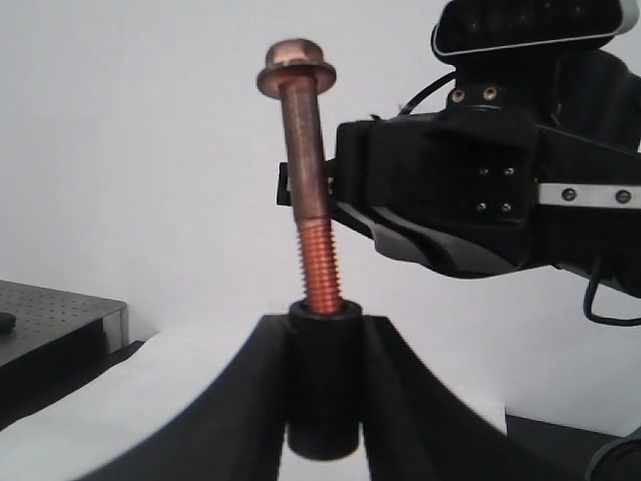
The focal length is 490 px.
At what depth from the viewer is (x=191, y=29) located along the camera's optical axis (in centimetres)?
71.9

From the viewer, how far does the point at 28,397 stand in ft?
2.183

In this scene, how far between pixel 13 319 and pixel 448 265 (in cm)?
74.7

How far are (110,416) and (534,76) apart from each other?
63.2 centimetres

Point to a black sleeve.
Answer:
(324, 385)

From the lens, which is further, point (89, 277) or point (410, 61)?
point (89, 277)

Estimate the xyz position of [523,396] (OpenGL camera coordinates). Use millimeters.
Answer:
(272, -239, -671)

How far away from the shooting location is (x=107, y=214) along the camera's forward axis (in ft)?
2.686

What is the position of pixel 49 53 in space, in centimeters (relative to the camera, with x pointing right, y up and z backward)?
(-43.2, 26.3, -79.4)

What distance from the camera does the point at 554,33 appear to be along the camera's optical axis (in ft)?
0.626

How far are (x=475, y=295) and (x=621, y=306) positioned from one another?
0.169m

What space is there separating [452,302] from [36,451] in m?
0.531

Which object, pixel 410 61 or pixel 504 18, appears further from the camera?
pixel 410 61

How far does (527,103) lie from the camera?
0.197 metres

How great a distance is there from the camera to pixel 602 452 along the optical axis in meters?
0.379

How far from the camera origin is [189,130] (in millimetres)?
745

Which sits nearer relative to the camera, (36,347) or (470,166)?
(470,166)

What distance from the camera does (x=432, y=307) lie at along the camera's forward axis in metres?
0.683

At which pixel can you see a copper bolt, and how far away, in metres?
(304, 181), 0.107 metres
